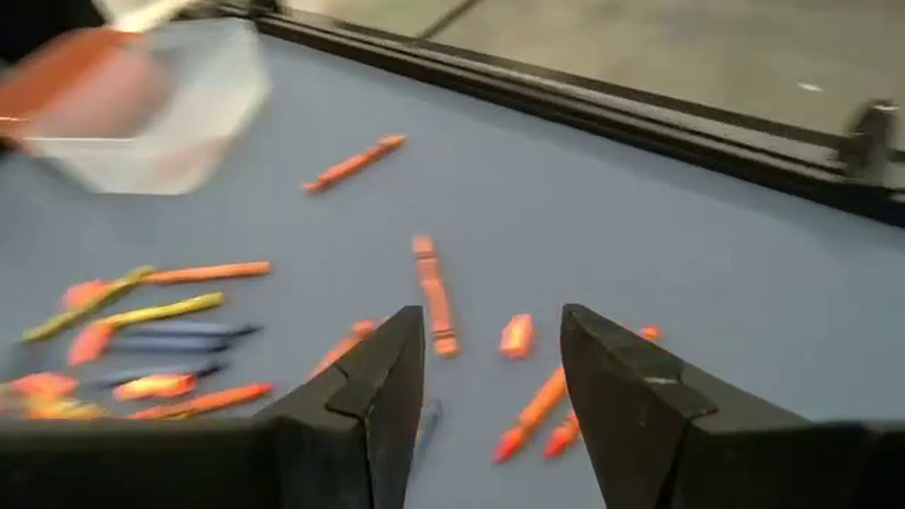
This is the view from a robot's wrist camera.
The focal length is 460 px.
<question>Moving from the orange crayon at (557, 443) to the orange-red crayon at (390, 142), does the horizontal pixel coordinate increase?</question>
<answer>No.</answer>
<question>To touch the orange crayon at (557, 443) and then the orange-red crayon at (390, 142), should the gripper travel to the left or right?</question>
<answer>Left.</answer>
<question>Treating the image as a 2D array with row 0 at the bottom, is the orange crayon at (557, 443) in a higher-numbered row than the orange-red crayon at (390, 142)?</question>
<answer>No.</answer>
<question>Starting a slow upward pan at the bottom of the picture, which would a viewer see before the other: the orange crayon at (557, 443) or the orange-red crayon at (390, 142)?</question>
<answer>The orange crayon.</answer>
